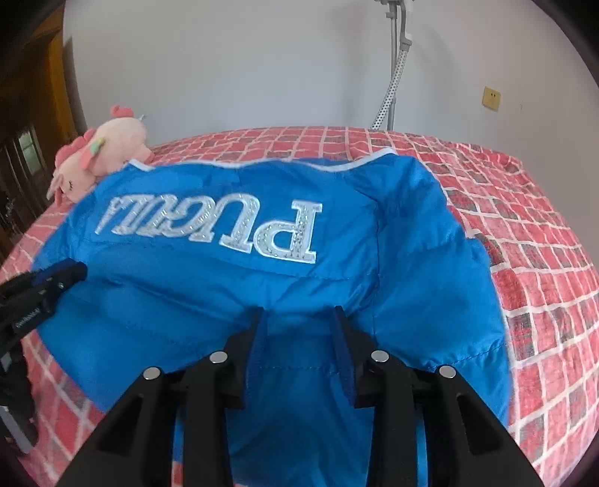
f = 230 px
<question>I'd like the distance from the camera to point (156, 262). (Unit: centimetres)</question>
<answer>13.0 cm.</answer>
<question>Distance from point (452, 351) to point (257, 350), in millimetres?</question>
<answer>91 mm.</answer>
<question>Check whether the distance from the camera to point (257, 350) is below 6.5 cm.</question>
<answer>No.</answer>
